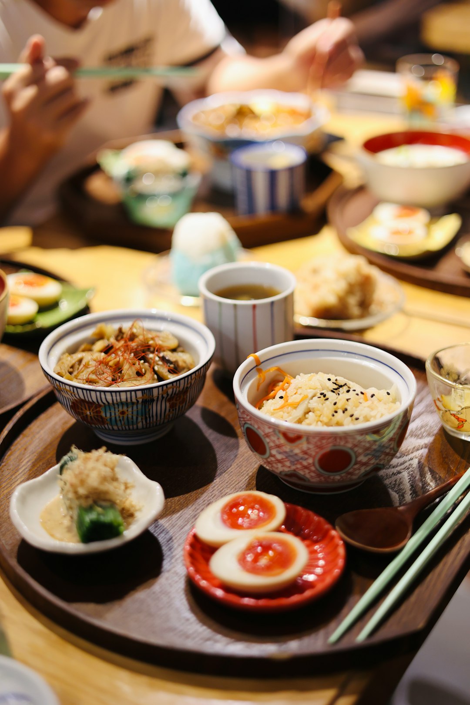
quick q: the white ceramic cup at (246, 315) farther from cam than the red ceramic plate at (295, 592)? Yes
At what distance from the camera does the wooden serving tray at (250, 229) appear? 43.3 inches
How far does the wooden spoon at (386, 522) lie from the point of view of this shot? 24.5 inches
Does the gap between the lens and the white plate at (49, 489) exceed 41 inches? No
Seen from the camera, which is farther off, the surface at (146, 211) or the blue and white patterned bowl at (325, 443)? The surface at (146, 211)
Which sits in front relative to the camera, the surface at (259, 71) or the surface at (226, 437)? The surface at (226, 437)
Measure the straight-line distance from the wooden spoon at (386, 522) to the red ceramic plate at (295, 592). 3.3 inches
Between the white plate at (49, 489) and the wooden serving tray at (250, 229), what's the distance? 20.8 inches
